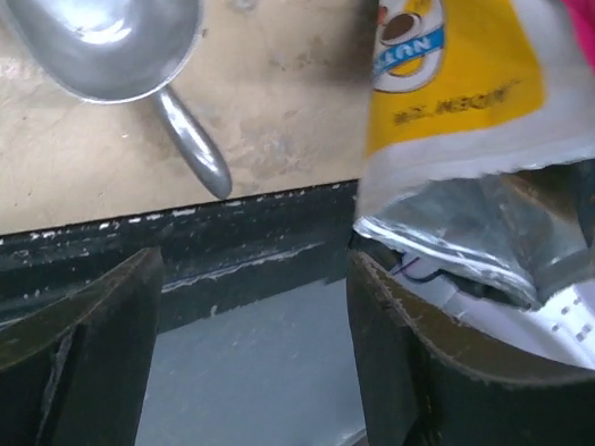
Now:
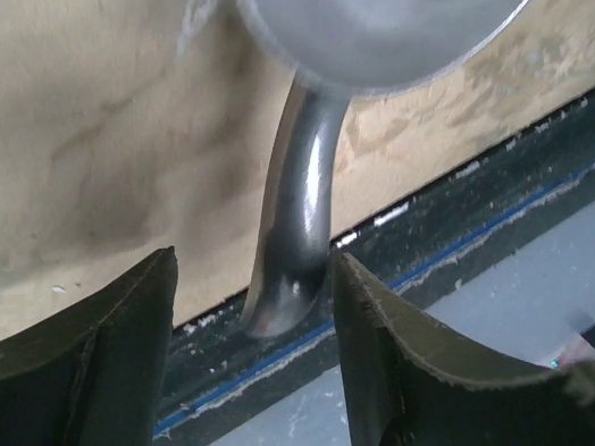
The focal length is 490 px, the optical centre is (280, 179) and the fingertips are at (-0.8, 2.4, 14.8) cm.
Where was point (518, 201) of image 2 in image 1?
[260, 252]
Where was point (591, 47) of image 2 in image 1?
[306, 156]
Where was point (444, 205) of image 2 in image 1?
[215, 226]
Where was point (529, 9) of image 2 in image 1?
[275, 112]
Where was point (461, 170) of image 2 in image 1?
[230, 202]
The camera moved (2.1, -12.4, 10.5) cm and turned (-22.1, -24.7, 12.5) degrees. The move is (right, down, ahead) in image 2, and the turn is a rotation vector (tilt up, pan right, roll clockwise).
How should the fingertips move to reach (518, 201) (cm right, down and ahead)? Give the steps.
In image 1: (260, 252)
Lens distortion: small
Without the rotation = (260, 252) rotated by (22.1, 24.7, -12.5) degrees = (481, 34)
Parallax in y = 34 − 201 = -167 px
Pixels from centre = 34 − 179 = -145 px
Depth = (focal length × move down − pixels from centre × move ahead) ÷ parallax = (490 × (-12.4) − (-145) × 10.5) ÷ (-167) = (-6076 − (-1522.5)) ÷ (-167) = -4553.5 ÷ (-167) = 27.3 cm
Right of the camera ≈ 13.4 cm
Down from the camera ≈ 1.3 cm
Offset = (right, down, depth) − fingertips = (13.4, 1.3, 27.3) − (-0.8, 2.4, 14.8) = (14.2, -1.1, 12.5) cm
Between the fingers? no
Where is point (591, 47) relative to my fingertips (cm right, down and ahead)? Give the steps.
In image 1: (306, 156)
Lens distortion: small
Without the rotation = (306, 156) rotated by (22.1, 24.7, -12.5) degrees = (523, -101)
Parallax in y = -101 − 47 = -148 px
Pixels from centre = -101 − 179 = -280 px
Depth = (focal length × move down − pixels from centre × move ahead) ÷ parallax = (490 × (-12.4) − (-280) × 10.5) ÷ (-148) = (-6076 − (-2940)) ÷ (-148) = -3136 ÷ (-148) = 21.2 cm
Right of the camera ≈ 13.6 cm
Down from the camera ≈ -5.8 cm
Offset = (right, down, depth) − fingertips = (13.6, -5.8, 21.2) − (-0.8, 2.4, 14.8) = (14.4, -8.2, 6.4) cm
Between the fingers? no
